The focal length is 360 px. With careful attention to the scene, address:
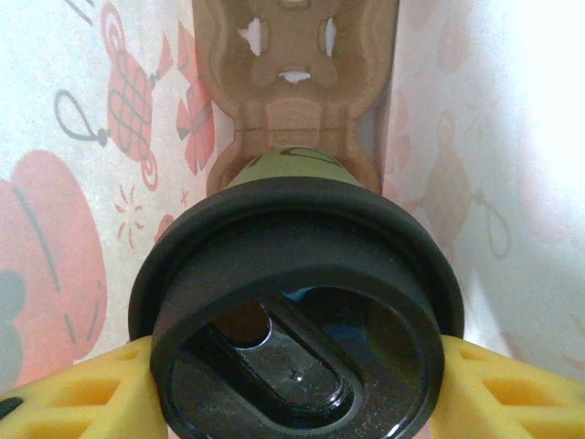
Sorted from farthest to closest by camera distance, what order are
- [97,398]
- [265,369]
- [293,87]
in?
[293,87], [265,369], [97,398]

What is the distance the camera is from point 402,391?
8.4 cm

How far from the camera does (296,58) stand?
0.694 ft

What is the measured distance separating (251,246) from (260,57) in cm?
17.1

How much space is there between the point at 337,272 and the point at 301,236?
0.011 m

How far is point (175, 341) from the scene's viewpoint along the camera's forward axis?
7.0cm

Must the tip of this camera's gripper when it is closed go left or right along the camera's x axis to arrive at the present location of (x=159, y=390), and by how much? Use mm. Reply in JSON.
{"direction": "left", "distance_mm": 31}

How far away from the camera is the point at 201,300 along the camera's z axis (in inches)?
2.70

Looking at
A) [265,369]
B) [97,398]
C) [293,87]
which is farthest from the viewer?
[293,87]

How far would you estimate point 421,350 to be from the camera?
0.247ft

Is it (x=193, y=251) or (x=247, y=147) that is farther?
(x=247, y=147)

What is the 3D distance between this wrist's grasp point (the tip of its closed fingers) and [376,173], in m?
0.148

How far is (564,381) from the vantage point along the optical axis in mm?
67

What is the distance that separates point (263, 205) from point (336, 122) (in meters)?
0.145

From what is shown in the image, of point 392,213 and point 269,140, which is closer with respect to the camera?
point 392,213

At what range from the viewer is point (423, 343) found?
74 mm

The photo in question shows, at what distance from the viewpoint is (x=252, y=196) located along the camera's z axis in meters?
0.078

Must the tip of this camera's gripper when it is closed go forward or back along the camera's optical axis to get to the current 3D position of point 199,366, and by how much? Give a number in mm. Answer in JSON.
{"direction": "back", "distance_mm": 17}

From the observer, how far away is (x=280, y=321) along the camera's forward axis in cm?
7.6

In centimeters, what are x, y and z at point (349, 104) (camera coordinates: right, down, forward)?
(3.2, -6.8, 20.6)

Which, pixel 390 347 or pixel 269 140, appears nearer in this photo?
pixel 390 347

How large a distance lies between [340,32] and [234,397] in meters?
0.196

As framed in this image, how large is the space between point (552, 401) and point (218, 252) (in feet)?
0.228

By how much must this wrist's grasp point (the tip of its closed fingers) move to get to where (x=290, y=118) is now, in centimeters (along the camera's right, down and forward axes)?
(-0.3, -9.5, 11.5)

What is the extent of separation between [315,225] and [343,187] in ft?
0.039

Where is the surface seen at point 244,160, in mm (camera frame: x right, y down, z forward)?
(-30, -38, 216)

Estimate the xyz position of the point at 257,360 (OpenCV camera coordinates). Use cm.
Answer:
(-0.8, 3.2, 8.3)
